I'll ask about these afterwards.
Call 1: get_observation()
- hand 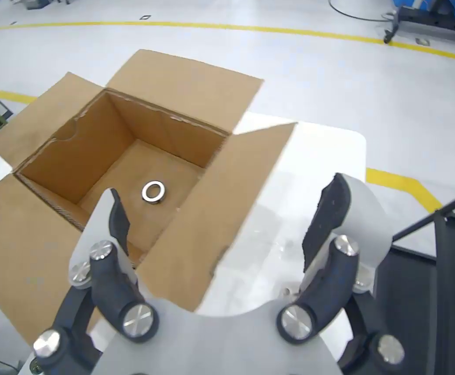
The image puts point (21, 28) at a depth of 2.75 metres.
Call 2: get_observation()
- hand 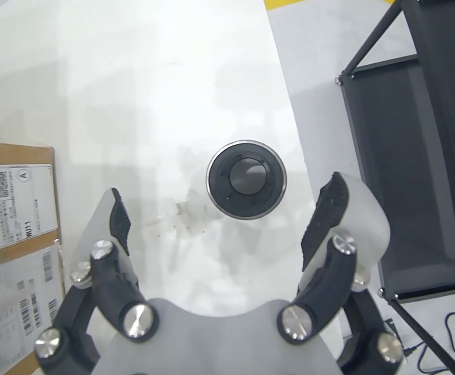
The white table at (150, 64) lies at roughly 0.20 metres from the camera.
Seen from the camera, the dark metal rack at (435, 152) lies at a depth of 0.64 metres.
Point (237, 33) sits 0.19 metres from the camera.
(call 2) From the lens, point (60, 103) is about 0.22 metres away.
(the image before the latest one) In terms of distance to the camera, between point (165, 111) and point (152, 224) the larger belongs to point (152, 224).
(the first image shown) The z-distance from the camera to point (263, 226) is 0.42 metres.
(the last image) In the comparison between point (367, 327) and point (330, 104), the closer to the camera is point (367, 327).
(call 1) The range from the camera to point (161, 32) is 2.16 metres.
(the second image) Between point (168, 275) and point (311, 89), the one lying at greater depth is point (311, 89).
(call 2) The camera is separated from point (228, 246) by 0.21 metres.
